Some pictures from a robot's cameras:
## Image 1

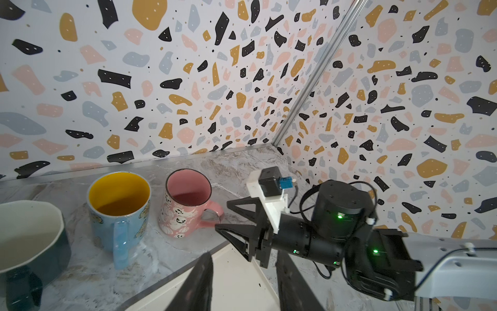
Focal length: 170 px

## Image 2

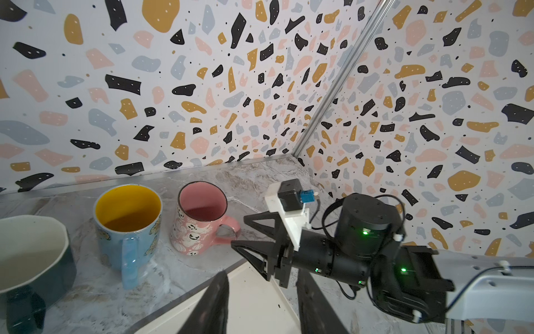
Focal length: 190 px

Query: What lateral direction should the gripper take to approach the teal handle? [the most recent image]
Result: left
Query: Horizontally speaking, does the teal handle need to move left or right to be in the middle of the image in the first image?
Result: right
